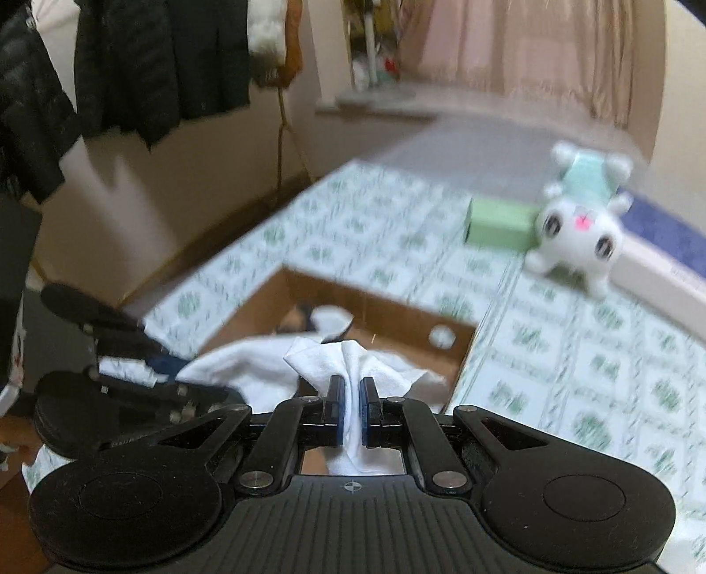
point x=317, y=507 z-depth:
53 mm
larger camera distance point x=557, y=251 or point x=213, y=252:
Point x=213, y=252
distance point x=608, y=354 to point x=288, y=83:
1122 mm
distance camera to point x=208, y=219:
1393 mm
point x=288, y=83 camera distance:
905 mm
